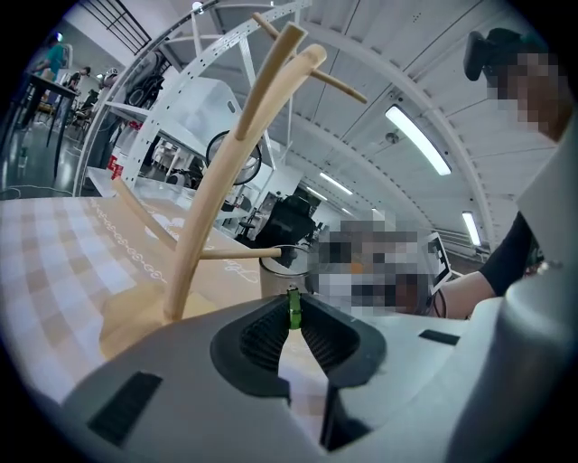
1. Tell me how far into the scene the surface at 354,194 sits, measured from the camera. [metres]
4.35 metres.
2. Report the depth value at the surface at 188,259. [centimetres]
8 centimetres.
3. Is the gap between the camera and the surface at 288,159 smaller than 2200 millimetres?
No.
